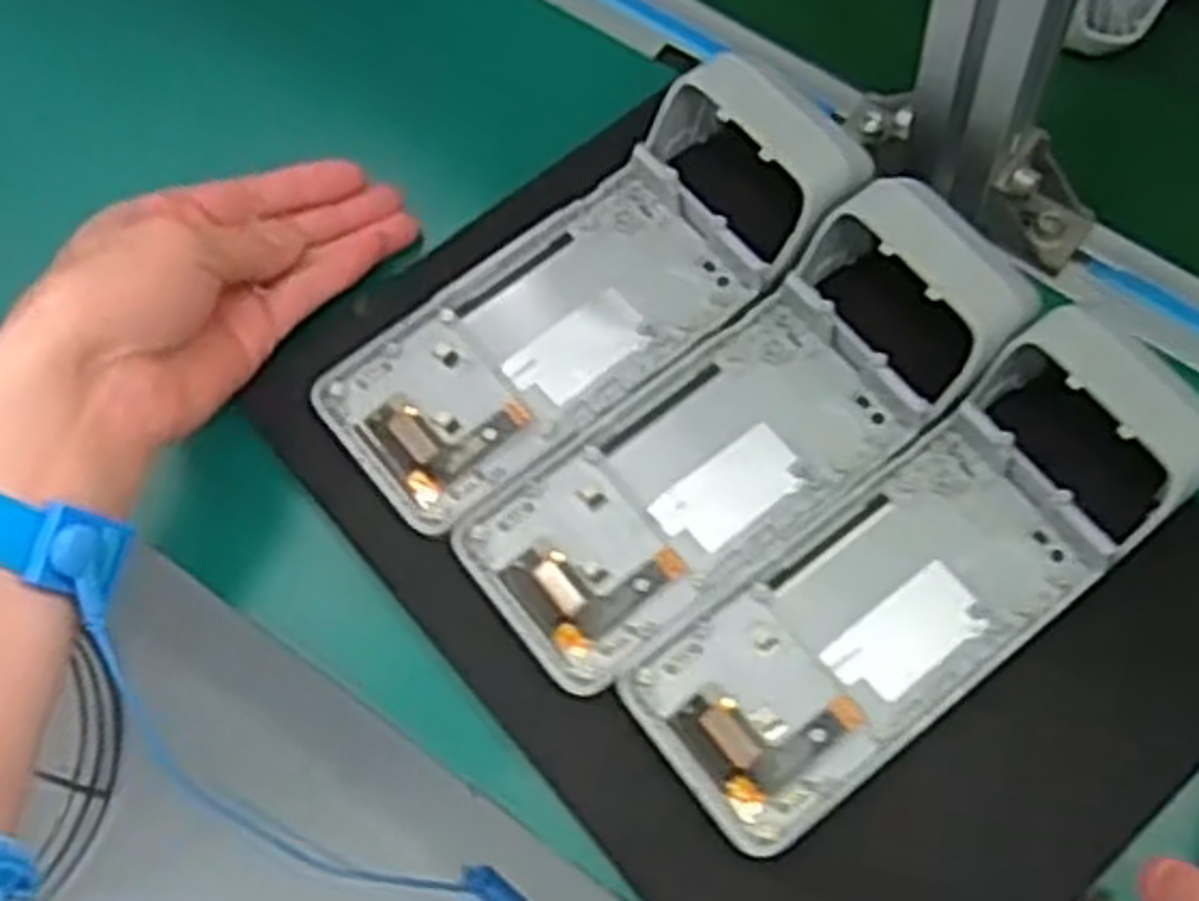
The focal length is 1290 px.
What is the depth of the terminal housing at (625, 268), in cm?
49.7
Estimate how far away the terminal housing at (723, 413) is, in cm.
47.6
